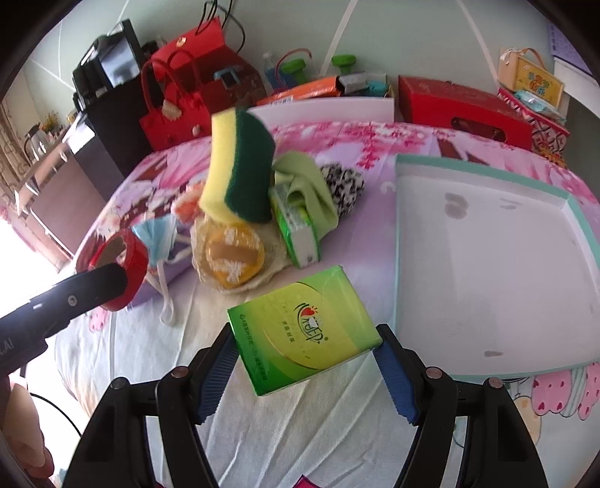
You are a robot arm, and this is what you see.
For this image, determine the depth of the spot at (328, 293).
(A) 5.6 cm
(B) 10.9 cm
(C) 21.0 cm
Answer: (B) 10.9 cm
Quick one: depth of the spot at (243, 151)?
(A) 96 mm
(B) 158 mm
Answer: (B) 158 mm
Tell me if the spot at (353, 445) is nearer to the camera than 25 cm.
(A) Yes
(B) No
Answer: (A) Yes
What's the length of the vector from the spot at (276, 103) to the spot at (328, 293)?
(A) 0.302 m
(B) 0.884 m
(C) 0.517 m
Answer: (C) 0.517 m
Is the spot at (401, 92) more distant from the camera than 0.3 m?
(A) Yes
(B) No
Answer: (A) Yes
